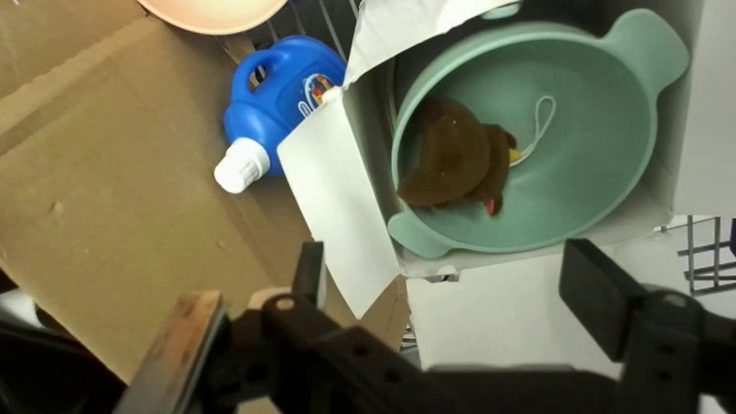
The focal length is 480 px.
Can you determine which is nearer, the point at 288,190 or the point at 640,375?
the point at 640,375

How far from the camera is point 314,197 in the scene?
0.721 ft

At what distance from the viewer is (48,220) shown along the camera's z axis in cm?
19.2

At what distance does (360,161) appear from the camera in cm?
23.1

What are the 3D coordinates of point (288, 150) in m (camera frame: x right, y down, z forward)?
(-0.034, -0.024, 0.205)

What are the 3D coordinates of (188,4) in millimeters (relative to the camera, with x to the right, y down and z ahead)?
(-108, -121, 287)

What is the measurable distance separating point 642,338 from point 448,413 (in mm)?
49

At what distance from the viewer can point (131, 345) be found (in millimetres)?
217

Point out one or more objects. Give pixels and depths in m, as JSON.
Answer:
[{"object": "blue bottle", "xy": [280, 100], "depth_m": 0.282}, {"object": "light-green bowl", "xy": [578, 173], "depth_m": 0.248}, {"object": "brown doll", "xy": [450, 152], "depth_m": 0.240}]

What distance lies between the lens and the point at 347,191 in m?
0.231

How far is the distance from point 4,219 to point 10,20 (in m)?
0.091

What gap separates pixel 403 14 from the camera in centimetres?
23.8

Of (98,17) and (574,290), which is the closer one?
(574,290)

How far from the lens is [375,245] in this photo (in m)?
0.250

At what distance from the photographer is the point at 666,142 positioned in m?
0.227

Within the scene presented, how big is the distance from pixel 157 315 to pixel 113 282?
0.028 m

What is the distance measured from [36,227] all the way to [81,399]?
7.9cm

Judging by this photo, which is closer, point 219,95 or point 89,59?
point 89,59
